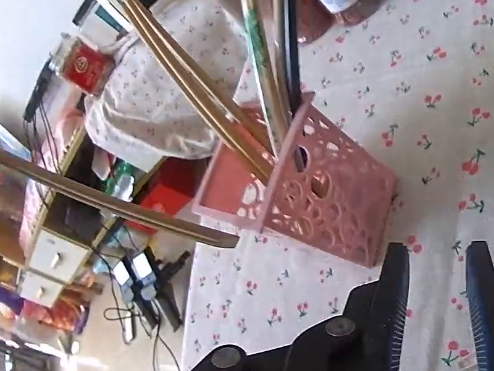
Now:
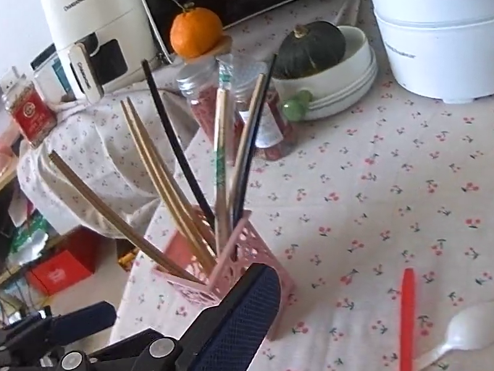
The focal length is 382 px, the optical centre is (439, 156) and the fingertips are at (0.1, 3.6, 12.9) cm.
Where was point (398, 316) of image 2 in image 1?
out of view
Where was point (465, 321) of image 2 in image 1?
out of view
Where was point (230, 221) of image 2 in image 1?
[284, 111]
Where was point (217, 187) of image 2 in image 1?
[258, 69]
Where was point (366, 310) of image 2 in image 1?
out of view
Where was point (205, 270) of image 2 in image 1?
[264, 186]
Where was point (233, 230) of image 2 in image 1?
[292, 122]
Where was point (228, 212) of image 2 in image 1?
[280, 99]
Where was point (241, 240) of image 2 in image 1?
[308, 135]
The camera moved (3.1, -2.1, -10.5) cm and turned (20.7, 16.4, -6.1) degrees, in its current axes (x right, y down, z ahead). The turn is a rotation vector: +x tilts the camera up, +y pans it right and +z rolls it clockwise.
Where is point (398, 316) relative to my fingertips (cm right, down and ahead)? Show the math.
Same point in image 1: out of view, so can't triangulate
Depth by eye ≈ 29.3 cm
Right of the camera ≈ -3.3 cm
Down from the camera ≈ 13.1 cm
Offset = (right, down, depth) - fingertips = (-3.3, 13.1, 29.3) - (0.1, 3.6, 12.9) = (-3.4, 9.5, 16.4) cm
Is that point where the fingertips would close? no
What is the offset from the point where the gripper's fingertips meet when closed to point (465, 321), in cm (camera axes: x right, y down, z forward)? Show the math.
Same point in image 1: out of view, so can't triangulate
Depth by eye ≈ 27.0 cm
Right of the camera ≈ 2.0 cm
Down from the camera ≈ 12.5 cm
Offset = (right, down, depth) - fingertips = (2.0, 12.5, 27.0) - (0.1, 3.6, 12.9) = (1.9, 8.9, 14.1) cm
Is that point where the fingertips would close? no
